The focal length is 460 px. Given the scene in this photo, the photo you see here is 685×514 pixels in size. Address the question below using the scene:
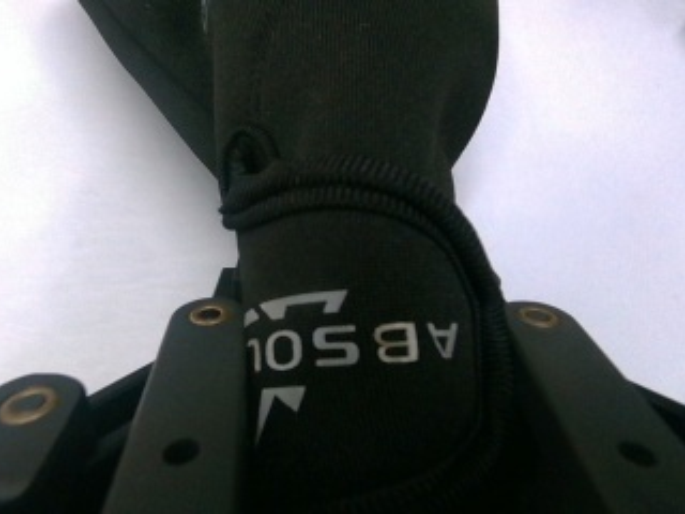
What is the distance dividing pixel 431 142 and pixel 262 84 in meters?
0.03

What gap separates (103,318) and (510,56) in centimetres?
14.7

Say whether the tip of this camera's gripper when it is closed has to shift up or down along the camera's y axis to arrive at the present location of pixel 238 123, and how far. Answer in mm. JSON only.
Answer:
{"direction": "up", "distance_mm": 31}

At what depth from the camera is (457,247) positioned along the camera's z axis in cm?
7.8

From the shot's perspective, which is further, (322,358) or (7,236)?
(7,236)

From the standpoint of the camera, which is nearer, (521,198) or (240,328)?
(240,328)

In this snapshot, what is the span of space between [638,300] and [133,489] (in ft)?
0.46

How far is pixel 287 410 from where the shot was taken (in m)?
0.07

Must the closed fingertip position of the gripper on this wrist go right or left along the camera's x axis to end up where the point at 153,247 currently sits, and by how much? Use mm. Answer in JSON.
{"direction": "left", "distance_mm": 56}

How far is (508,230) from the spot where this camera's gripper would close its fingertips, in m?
0.05

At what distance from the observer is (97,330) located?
0.384 feet

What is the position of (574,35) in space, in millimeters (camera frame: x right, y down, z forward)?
(78, -74, 159)

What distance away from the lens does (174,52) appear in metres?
0.11

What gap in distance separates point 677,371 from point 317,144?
0.406 feet

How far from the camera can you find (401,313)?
0.07 metres

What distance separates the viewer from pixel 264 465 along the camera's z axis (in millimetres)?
65

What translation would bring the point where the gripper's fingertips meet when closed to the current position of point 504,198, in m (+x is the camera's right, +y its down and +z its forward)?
(0.044, -0.024, 0.027)

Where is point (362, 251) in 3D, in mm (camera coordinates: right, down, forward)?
(3, -1, 70)

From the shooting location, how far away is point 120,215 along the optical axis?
12.6cm

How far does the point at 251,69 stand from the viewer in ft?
0.27

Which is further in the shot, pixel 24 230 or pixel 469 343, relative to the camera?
pixel 24 230

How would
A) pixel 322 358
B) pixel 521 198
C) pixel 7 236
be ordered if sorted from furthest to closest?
pixel 521 198 > pixel 7 236 > pixel 322 358

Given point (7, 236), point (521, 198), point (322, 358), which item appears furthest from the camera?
point (521, 198)

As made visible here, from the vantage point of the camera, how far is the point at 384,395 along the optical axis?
0.07 meters

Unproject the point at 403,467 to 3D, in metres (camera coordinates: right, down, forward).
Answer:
(0.008, 0.029, 0.064)

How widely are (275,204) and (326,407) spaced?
33 mm

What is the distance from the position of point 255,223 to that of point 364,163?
0.82 inches
